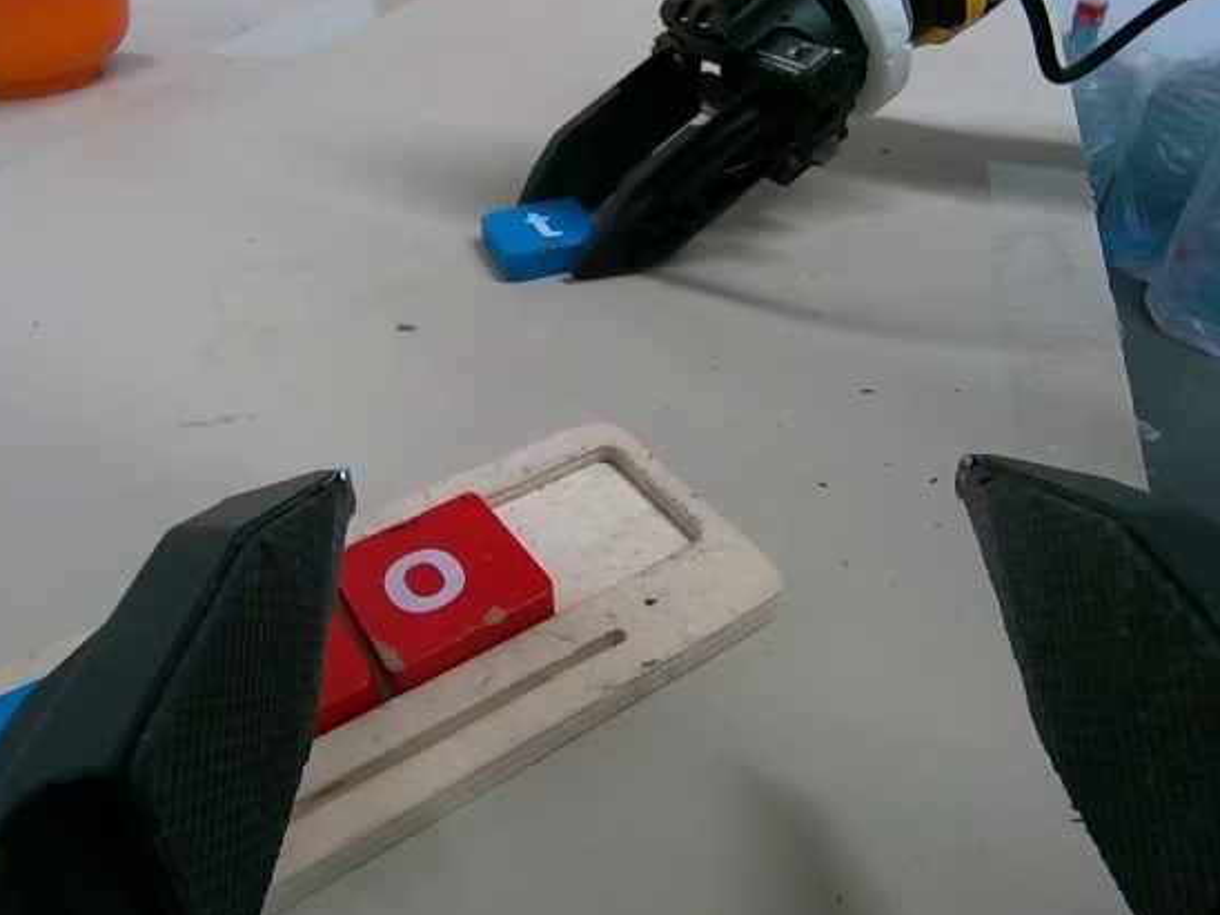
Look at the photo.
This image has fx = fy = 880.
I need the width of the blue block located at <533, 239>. 0.032 metres
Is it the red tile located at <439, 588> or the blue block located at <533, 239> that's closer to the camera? the red tile
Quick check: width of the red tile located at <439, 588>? 0.032 metres
